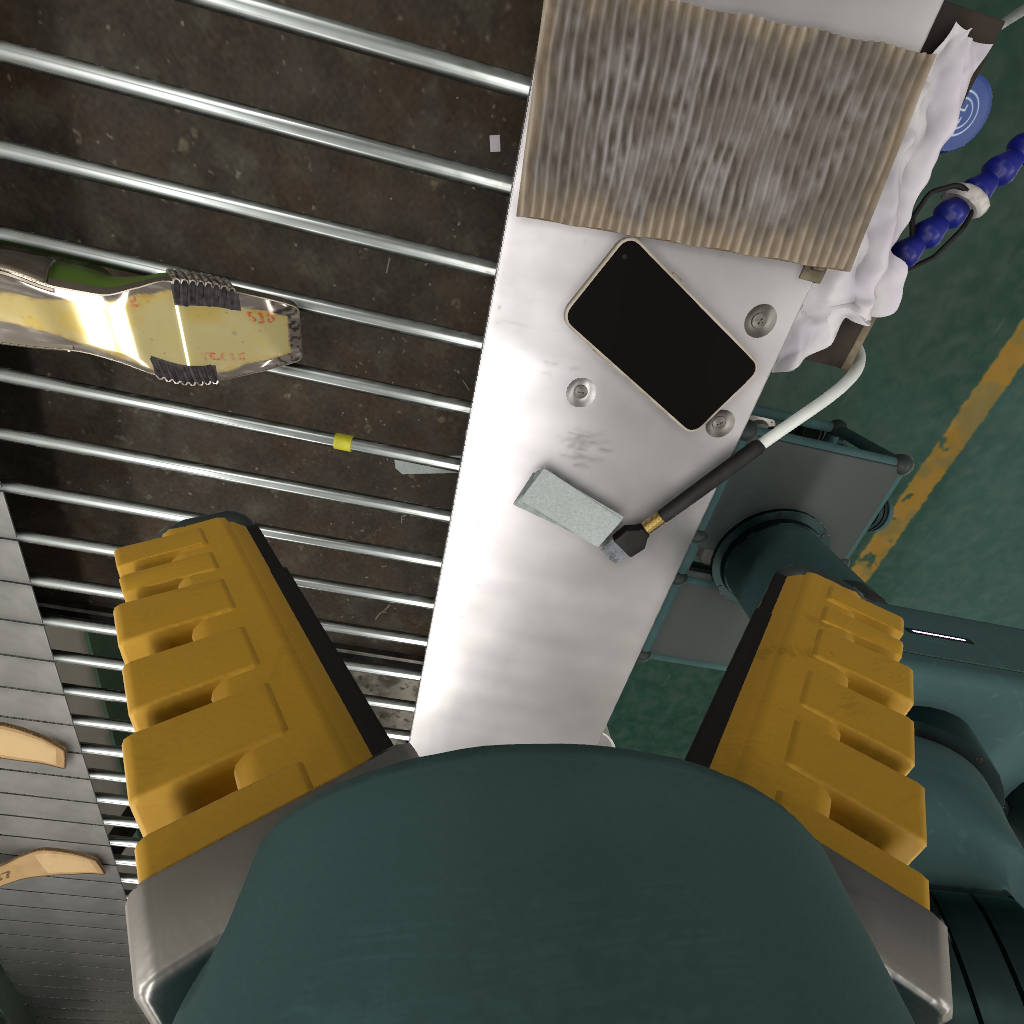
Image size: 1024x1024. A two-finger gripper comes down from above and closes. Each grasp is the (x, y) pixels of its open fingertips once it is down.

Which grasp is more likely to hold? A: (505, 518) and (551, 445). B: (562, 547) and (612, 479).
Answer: B

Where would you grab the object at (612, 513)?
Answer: [[545, 530], [588, 480]]

